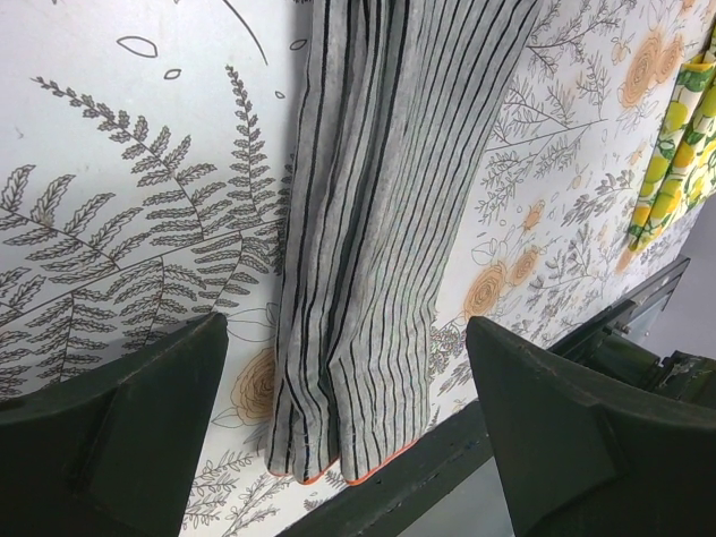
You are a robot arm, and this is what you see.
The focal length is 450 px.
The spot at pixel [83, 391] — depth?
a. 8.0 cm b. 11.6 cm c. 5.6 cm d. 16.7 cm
a.
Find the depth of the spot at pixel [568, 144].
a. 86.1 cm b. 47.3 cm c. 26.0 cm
c.
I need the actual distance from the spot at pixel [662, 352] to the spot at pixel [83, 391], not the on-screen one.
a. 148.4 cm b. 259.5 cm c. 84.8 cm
c.
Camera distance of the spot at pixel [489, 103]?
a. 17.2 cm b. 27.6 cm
a.
